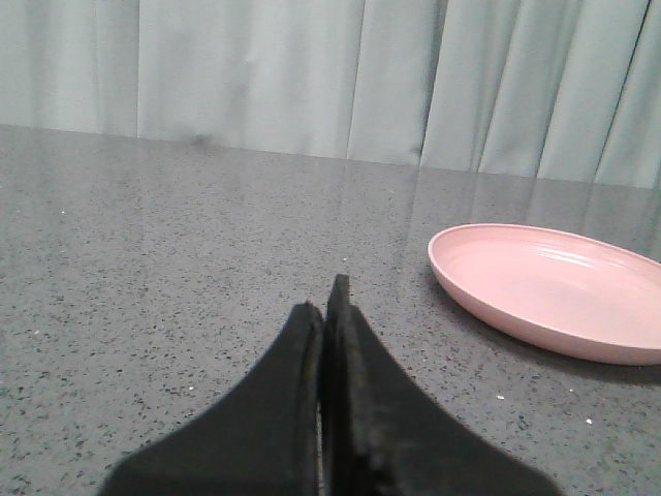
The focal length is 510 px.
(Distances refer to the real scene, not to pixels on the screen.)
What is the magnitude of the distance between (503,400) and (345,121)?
1.849 ft

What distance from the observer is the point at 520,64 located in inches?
29.51

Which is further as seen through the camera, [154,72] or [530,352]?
[154,72]

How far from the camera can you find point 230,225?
469mm

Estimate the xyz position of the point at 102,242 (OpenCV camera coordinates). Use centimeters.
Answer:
(-18.2, 1.4, 40.5)

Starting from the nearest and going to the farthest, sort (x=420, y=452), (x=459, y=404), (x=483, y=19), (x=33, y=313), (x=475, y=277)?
(x=420, y=452), (x=459, y=404), (x=33, y=313), (x=475, y=277), (x=483, y=19)

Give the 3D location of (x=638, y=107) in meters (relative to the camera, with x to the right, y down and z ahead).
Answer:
(0.469, -0.178, 0.780)

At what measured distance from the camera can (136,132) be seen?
0.77 meters

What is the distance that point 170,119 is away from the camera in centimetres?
76.1

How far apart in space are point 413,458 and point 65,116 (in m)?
0.82

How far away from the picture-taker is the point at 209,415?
0.231 ft

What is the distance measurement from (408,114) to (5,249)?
1.844 ft

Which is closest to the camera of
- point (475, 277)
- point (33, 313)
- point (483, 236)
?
point (33, 313)

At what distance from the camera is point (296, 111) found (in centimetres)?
76.3

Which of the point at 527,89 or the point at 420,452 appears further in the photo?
the point at 527,89

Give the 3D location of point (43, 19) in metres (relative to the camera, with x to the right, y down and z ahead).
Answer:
(-0.397, -0.284, 0.705)

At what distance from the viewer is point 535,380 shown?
0.29m

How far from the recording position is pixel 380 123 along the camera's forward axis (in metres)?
0.77

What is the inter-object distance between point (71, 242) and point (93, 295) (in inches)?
3.71

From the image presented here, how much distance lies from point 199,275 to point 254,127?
44.7cm

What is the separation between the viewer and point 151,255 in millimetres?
389

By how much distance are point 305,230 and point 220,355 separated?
0.692 ft
